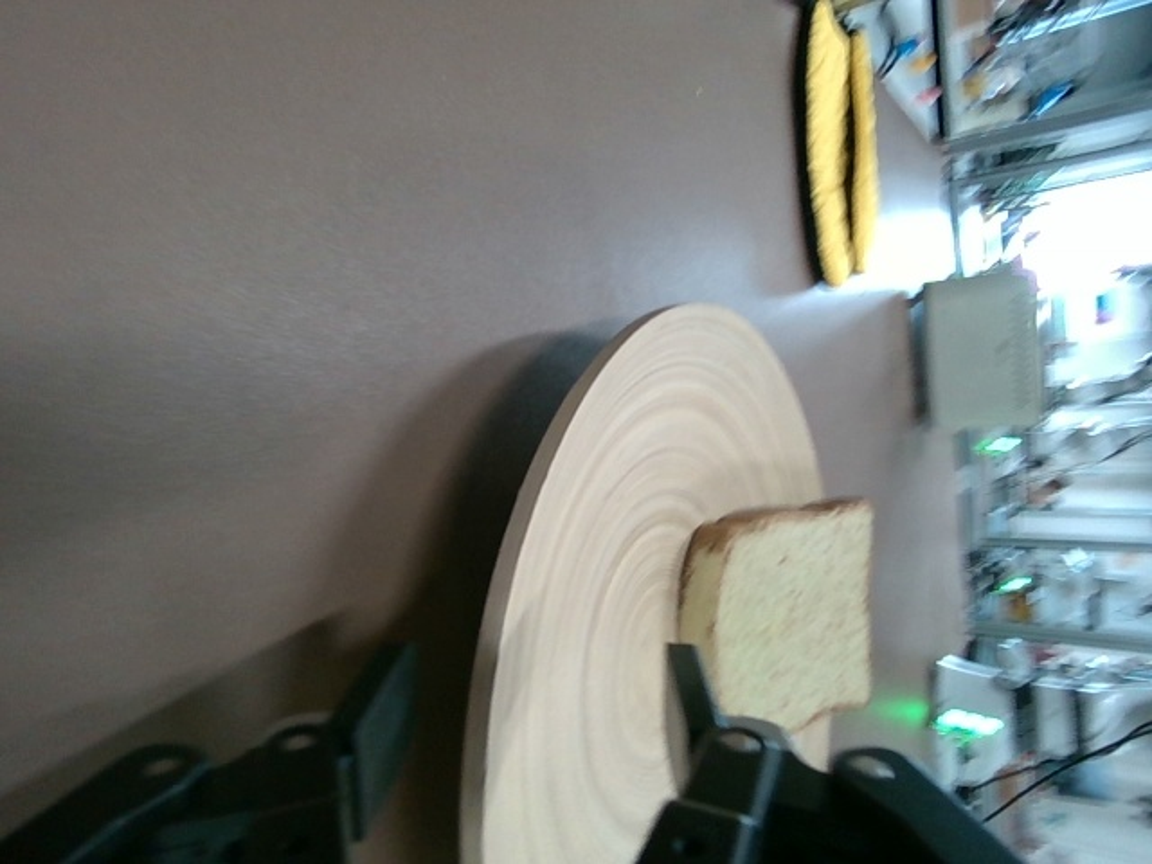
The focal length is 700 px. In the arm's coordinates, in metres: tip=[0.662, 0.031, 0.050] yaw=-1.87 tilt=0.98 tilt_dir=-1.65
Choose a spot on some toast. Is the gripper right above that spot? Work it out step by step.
Toast: pixel (783, 603)
Spot straight below the gripper: (501, 697)
Error right in the image ~ 0.207 m
Error up in the image ~ -0.004 m
Image right, in the arm's axes = (cos(yaw), sin(yaw)) = (cos(-1.87), sin(-1.87)) = (-0.295, -0.956)
Image up, in the arm's axes = (-sin(yaw), cos(yaw)) = (0.956, -0.295)
Move = error right * image right + error up * image up = 0.207 * (-0.295, -0.956) + (-0.004) * (0.956, -0.295) = (-0.065, -0.197) m
New position = tip + move = (0.662, 0.031) + (-0.065, -0.197) = (0.597, -0.166) m
Length of the move = sqrt((-0.065)**2 + (-0.197)**2) = 0.207 m
Lined up (within 0.02 m)? 0.207 >= 0.02, so no
